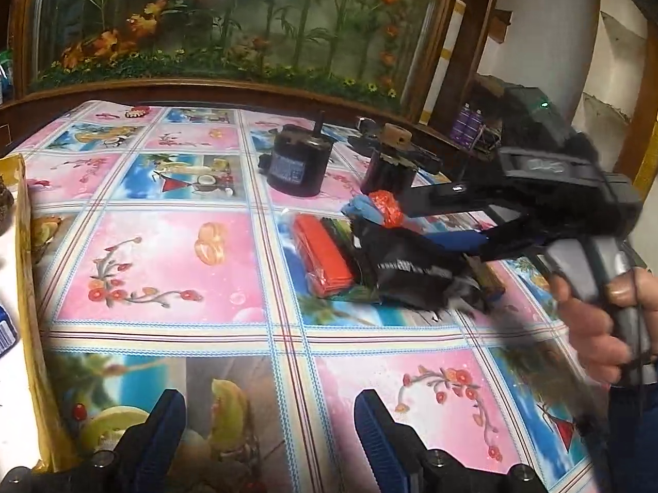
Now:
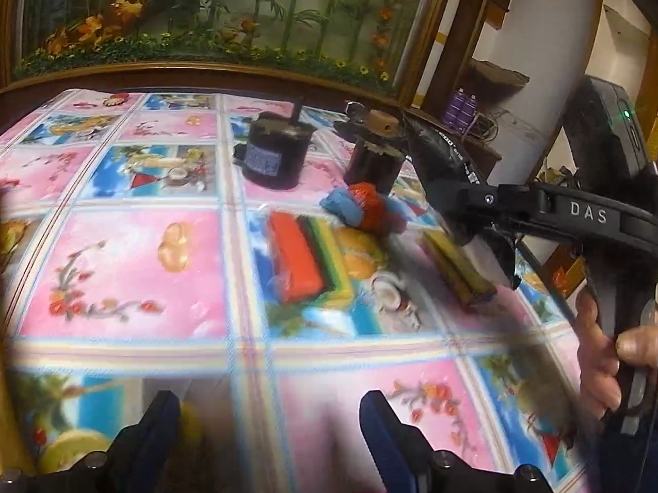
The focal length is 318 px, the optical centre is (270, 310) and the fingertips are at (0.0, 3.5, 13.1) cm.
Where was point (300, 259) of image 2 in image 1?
[329, 257]
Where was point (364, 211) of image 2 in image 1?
[384, 216]
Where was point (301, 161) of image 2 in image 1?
[322, 170]
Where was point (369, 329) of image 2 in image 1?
[393, 320]
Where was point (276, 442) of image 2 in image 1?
[316, 417]
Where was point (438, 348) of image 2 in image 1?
[456, 339]
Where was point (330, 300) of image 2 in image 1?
[358, 294]
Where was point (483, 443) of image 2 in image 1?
[503, 425]
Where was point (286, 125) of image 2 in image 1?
[309, 136]
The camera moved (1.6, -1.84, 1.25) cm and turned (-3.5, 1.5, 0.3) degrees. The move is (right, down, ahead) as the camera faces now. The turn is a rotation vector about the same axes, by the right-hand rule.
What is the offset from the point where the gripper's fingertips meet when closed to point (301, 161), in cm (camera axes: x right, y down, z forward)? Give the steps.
Match in image 1: (322, 170)
Lens distortion: too large to triangulate
Depth by eye ≈ 27.8 cm
Right of the camera ≈ 2.9 cm
Down from the camera ≈ -14.2 cm
Offset = (right, down, depth) − fingertips = (2.9, -14.2, 27.8) − (0.0, 3.5, 13.1) = (2.9, -17.7, 14.7) cm
Between the fingers? no
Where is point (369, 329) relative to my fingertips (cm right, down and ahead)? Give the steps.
Match in image 1: (393, 320)
Lens distortion: small
Corrected for the turn = (393, 320) rotated by (3.5, -1.5, -0.3) degrees = (384, 300)
Disparity in y = 300 − 329 = -29 px
Pixels from centre = 300 − 310 = -10 px
Depth = (focal length × move down − pixels from centre × move ahead) ÷ disparity = (318 × (-1.84) − (-10) × 1.25) ÷ (-29) = (-585.12 − (-12.5)) ÷ (-29) = -572.62 ÷ (-29) = 19.7 cm
Right of the camera ≈ 6.4 cm
Down from the camera ≈ 1.2 cm
Offset = (right, down, depth) − fingertips = (6.4, 1.2, 19.7) − (0.0, 3.5, 13.1) = (6.4, -2.3, 6.6) cm
Between the fingers? no
